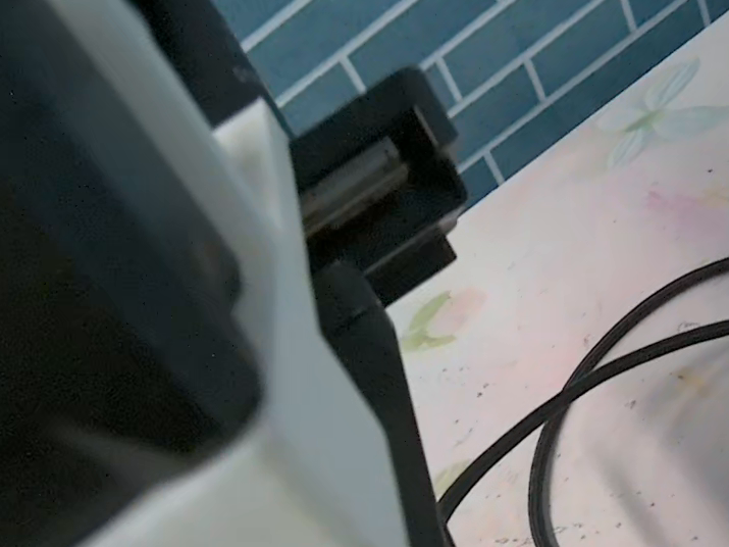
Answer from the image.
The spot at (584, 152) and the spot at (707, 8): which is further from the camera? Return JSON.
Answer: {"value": "spot at (707, 8)"}
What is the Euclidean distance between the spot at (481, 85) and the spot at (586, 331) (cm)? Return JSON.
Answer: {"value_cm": 28.4}
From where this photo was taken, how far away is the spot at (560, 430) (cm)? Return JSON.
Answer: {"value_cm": 33.3}
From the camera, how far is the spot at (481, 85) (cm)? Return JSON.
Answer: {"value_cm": 60.2}
